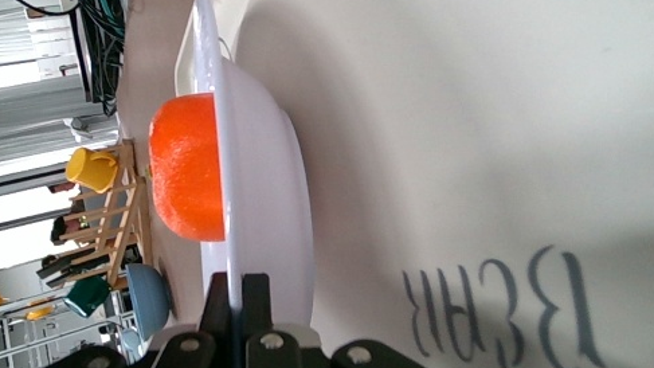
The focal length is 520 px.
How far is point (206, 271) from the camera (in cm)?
34.3
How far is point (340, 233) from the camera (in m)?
0.22
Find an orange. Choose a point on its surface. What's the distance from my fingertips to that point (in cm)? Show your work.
Where the fingertips would meet: pixel (243, 300), depth ~ 16.4 cm
Orange: pixel (183, 129), depth ~ 21.7 cm
Ahead = object depth - fingertip depth = 21.7 - 16.4 = 5.3 cm
Right of the fingertips ~ -2.8 cm
Down from the fingertips ~ -5.2 cm
Straight-line distance = sqrt(ahead**2 + right**2 + down**2) = sqrt(5.3**2 + (-2.8)**2 + (-5.2)**2) = 7.9 cm
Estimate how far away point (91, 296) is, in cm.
100.6
